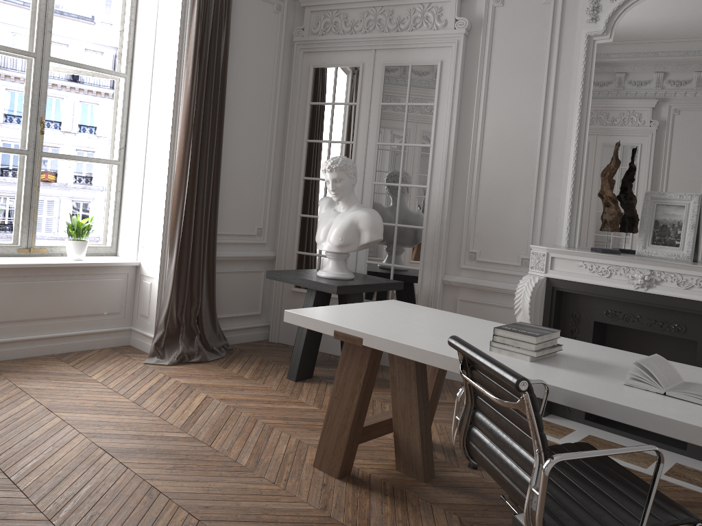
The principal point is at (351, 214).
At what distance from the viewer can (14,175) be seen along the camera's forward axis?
7151mm

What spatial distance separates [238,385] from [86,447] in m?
1.29

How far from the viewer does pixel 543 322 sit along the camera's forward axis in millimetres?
4077

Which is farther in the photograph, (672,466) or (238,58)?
(238,58)

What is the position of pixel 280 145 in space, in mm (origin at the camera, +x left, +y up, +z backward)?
(649, 625, -5540)

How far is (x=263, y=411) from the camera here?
371 cm

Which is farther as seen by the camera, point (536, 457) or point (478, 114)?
point (478, 114)

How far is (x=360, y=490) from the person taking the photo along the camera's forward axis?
2.80 metres

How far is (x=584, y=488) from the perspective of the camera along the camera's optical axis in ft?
5.94

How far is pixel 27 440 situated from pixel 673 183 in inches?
159

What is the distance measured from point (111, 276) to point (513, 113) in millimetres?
3404

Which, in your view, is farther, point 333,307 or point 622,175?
point 622,175

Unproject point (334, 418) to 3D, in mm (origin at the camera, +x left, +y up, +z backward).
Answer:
(81, -992, -2930)

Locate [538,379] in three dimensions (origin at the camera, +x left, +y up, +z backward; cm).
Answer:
(-68, -60, -219)

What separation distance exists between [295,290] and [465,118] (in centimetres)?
209

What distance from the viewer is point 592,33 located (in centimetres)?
429

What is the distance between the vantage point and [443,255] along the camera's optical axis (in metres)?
4.79

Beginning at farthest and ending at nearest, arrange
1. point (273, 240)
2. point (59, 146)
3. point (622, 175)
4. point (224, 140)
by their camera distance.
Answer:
point (59, 146) > point (273, 240) > point (224, 140) > point (622, 175)

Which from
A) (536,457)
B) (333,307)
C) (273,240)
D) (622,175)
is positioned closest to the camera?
(536,457)

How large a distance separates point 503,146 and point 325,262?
1792mm

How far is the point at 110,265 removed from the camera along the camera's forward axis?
474 centimetres

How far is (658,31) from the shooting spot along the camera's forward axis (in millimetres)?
4037

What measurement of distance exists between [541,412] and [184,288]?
10.7ft
